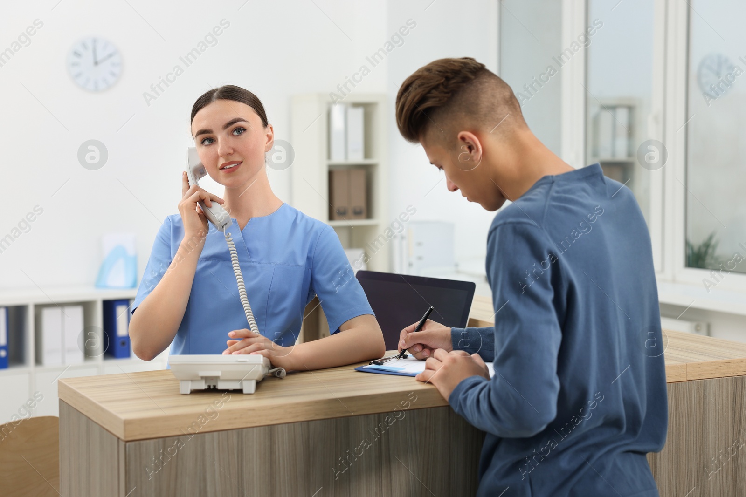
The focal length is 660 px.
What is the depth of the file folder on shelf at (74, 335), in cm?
349.4
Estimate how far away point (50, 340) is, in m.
3.449
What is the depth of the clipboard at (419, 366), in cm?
127.3
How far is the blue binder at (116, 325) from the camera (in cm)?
362.5
